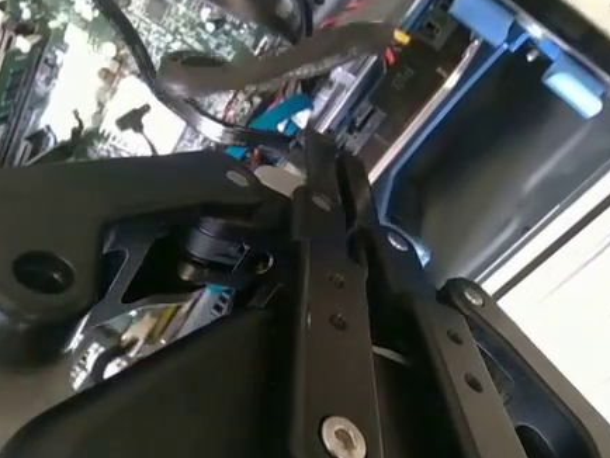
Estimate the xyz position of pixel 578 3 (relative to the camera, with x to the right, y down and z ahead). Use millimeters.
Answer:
(63, -52, 123)

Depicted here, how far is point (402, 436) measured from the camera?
79 mm

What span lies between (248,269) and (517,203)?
112mm

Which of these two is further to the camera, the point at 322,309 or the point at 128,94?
the point at 128,94

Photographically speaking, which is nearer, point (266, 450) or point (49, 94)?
point (266, 450)

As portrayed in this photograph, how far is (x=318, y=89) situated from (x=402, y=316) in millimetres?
150

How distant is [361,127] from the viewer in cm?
17.1

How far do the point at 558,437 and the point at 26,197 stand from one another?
9.4 centimetres

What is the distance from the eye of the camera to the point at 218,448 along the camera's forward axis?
0.224ft

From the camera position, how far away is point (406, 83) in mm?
159

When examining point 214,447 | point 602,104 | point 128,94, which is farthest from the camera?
point 128,94

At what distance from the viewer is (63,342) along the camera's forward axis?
7.5cm

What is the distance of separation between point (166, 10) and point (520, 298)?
0.28 meters

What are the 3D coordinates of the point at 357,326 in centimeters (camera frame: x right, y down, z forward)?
(0.8, 1.5, 8.7)

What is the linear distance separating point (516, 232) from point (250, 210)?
100 mm

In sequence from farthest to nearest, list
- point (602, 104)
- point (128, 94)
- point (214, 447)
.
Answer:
point (128, 94), point (602, 104), point (214, 447)

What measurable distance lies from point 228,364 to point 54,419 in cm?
2.4

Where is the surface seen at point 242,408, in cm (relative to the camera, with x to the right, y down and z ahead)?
(-0.8, 2.3, 7.4)

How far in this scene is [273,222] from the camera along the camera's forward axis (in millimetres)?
115

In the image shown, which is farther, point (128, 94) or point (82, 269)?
point (128, 94)

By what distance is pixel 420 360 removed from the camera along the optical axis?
8.9 cm

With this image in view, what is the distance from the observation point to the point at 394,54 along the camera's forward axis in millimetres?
152

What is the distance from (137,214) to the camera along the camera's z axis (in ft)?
0.30
